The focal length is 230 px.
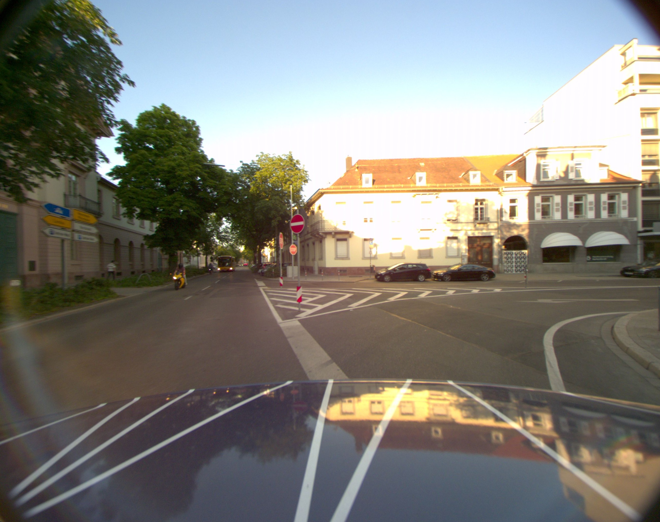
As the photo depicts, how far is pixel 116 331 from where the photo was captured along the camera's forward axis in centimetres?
597

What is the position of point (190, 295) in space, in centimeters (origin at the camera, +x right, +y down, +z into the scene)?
(-754, 171, 1240)

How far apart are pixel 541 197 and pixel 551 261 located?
22.0 feet

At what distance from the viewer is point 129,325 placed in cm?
659

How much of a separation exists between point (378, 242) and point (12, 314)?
70.5ft

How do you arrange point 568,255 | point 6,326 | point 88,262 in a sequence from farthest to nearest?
point 568,255 → point 88,262 → point 6,326

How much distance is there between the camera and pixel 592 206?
71.5 feet

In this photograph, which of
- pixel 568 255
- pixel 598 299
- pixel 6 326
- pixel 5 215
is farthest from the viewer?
pixel 568 255

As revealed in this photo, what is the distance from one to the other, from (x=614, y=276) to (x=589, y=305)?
57.0 feet

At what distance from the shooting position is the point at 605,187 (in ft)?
70.9

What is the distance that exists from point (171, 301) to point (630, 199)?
3793 cm

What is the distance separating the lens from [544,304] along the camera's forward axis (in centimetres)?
903

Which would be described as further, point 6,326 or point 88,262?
point 88,262

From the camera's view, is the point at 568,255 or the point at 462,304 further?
the point at 568,255

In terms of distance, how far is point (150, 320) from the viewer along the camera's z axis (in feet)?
23.1

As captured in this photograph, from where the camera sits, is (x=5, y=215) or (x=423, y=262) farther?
(x=423, y=262)

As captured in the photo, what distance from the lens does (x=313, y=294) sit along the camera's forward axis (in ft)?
39.7

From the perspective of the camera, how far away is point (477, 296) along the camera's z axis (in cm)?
1084

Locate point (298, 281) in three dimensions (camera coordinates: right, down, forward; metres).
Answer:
(-2.78, 1.56, 19.83)

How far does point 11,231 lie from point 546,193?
40249 mm

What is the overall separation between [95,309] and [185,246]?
14.8 meters

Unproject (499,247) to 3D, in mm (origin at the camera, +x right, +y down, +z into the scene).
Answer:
(16151, -1504, 22208)

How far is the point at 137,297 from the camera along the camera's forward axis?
12.7 metres
